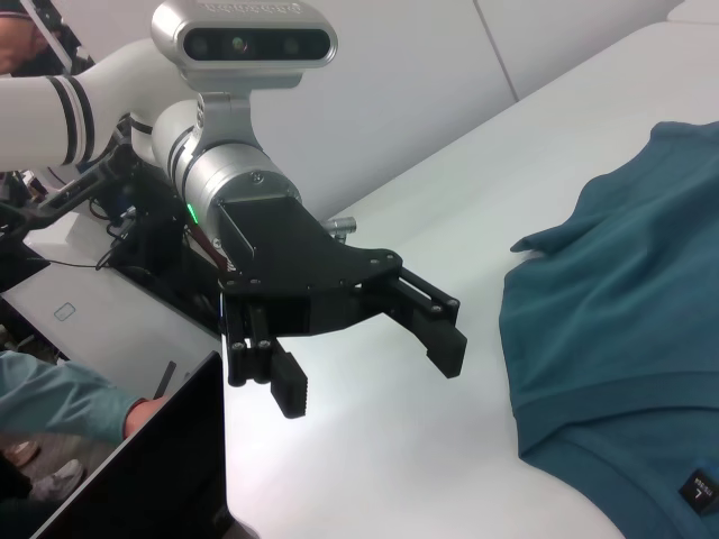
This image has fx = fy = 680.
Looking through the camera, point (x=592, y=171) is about 22.6 inches away.
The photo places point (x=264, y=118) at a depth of 31.7 inches.
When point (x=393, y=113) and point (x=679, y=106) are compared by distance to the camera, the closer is point (x=679, y=106).
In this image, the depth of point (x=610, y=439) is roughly 13.5 inches.
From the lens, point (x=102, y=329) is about 67.2 inches away.
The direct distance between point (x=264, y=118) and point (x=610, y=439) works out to 23.0 inches.
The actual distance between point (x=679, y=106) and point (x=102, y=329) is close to 58.2 inches.
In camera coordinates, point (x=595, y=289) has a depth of 16.8 inches.
